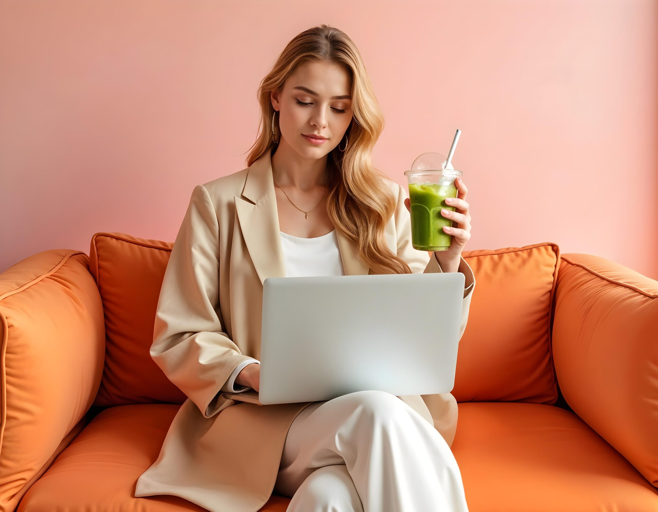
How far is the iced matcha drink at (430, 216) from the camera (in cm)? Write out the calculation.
Edges: (432, 183), (432, 251)
Actual size ≈ 15.1 cm
Size in pixels = 251 - 183 = 68 px
Focal length ≈ 590 px
Distance from the camera = focal length · actual size / size in pixels = 590 · 15.1 / 68 = 131.0 cm
